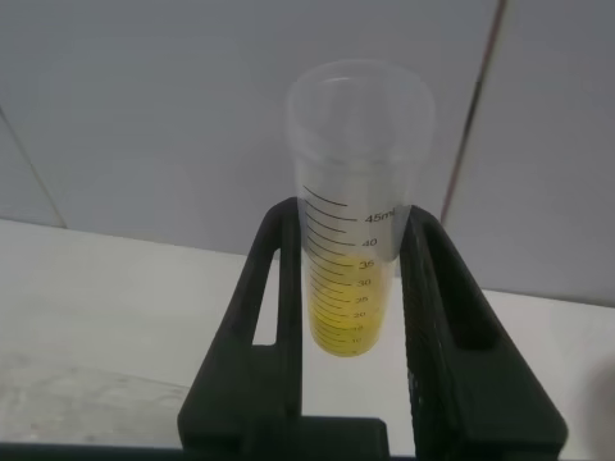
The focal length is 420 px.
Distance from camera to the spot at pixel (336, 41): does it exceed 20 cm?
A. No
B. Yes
B
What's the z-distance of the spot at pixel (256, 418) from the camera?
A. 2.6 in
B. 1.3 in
A
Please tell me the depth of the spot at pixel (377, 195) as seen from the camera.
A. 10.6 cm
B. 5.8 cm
A
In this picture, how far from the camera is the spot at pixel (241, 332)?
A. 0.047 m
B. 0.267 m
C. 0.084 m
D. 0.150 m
C
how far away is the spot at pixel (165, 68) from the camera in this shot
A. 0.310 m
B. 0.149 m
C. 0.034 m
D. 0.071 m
A
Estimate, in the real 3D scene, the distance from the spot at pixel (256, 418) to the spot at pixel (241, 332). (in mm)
20 mm
